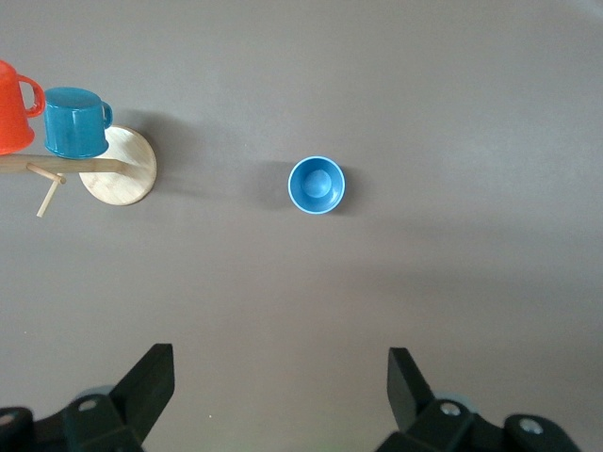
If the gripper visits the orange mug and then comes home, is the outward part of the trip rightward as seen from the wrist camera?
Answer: no
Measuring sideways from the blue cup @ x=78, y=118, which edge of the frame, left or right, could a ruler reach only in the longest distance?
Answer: right
